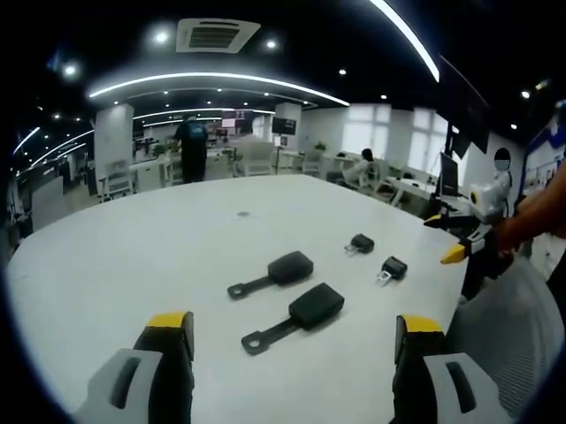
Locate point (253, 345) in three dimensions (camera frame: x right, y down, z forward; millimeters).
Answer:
(-48, 148, 200)

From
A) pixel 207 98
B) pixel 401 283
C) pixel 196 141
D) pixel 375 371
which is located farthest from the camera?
pixel 207 98

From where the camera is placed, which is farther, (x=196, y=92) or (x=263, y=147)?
(x=196, y=92)

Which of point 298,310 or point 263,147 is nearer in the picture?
point 298,310

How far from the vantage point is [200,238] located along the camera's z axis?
42.2 centimetres

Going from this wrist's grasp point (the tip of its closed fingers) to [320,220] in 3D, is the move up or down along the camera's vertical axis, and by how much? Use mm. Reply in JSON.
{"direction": "up", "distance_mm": 83}

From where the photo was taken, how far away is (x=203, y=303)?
10.02 inches

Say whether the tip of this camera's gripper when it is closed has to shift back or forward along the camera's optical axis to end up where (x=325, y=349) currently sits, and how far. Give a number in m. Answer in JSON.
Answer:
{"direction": "forward", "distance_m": 0.092}

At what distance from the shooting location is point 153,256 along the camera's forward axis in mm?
327

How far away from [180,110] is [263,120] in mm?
2835

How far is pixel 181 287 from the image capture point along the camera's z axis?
0.273 meters

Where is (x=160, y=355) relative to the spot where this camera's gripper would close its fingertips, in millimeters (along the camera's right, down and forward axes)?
(-58, -5, -65)

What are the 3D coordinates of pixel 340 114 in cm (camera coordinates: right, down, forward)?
(156.4, -360.4, 502.4)

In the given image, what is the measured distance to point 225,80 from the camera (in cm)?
344.4

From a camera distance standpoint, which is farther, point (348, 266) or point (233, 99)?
point (233, 99)

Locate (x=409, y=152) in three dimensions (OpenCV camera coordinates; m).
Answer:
(3.032, -1.943, 3.843)

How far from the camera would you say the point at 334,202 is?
0.782 metres

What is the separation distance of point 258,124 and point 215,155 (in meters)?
3.840

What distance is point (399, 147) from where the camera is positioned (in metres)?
4.024

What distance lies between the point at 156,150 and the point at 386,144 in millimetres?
5297

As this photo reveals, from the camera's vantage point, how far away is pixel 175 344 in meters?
0.061

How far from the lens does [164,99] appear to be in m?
3.497

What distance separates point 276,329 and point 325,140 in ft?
20.779

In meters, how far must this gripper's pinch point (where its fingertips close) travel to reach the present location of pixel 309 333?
0.146

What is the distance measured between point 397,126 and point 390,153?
798 mm

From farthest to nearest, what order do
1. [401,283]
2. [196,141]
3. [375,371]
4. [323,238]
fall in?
[196,141], [323,238], [401,283], [375,371]

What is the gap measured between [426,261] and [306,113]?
7.014 m
